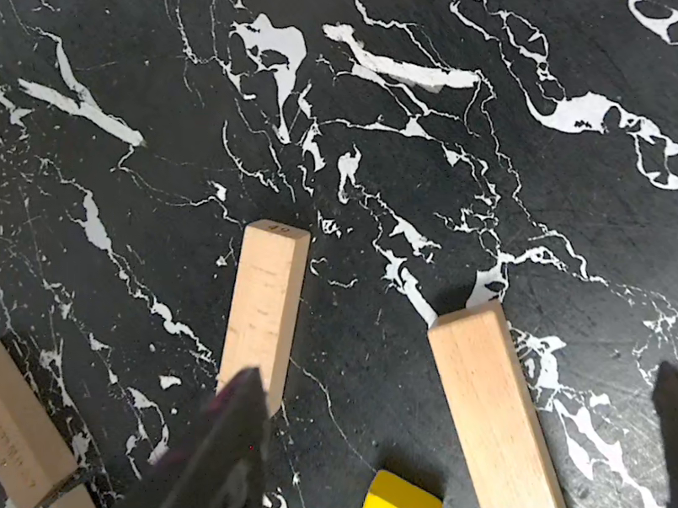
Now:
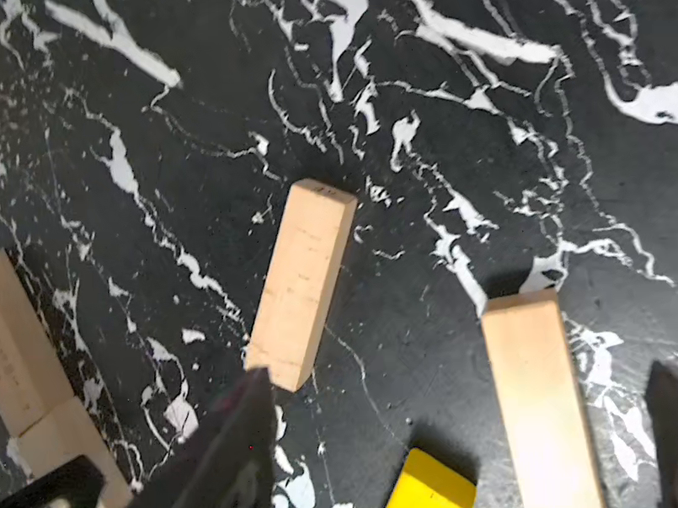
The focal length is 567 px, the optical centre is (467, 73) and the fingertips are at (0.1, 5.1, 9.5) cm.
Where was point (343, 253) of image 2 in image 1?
[300, 286]
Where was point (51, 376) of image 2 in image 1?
[48, 443]
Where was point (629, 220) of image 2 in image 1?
[560, 226]
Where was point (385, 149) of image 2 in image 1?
[332, 184]
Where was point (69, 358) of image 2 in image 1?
[58, 415]
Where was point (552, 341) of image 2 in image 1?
[496, 350]
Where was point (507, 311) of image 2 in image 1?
[451, 324]
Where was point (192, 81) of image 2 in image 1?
[154, 139]
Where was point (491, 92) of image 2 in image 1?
[423, 119]
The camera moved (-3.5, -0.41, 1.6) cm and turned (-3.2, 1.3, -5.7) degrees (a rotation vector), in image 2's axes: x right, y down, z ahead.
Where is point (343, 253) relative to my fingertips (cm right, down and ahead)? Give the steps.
In image 1: (300, 286)
Lens distortion: small
Corrected for the turn = (300, 286) rotated by (3.2, -1.3, 5.7) degrees = (271, 234)
Parallax in x = 271 - 343 = -72 px
Pixels from centre = 271 - 467 = -196 px
Depth = (focal length * move right - pixels from centre * move ahead) / parallax = (567 * (-3.5) - (-196) * 1.6) / (-72) = (-1984.5 - (-313.6)) / (-72) = -1670.9 / (-72) = 23.2 cm
Right of the camera ~ -5.1 cm
Down from the camera ~ 6.8 cm
From the fingertips = (right, down, depth) - fingertips = (-5.1, 6.8, 23.2) - (0.1, 5.1, 9.5) = (-5.2, 1.7, 13.7) cm
Is that point where the fingertips would close? no
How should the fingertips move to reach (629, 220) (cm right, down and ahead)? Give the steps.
In image 1: (560, 226)
Lens distortion: small
Corrected for the turn = (560, 226) rotated by (3.2, -1.3, 5.7) degrees = (532, 200)
Parallax in x = 532 - 629 = -97 px
Pixels from centre = 532 - 467 = 65 px
Depth = (focal length * move right - pixels from centre * move ahead) / parallax = (567 * (-3.5) - 65 * 1.6) / (-97) = (-1984.5 - 104) / (-97) = -2088.5 / (-97) = 21.5 cm
Right of the camera ~ 6.1 cm
Down from the camera ~ 5.2 cm
From the fingertips = (right, down, depth) - fingertips = (6.1, 5.2, 21.5) - (0.1, 5.1, 9.5) = (6.0, 0.1, 12.0) cm
Is that point where the fingertips would close? no
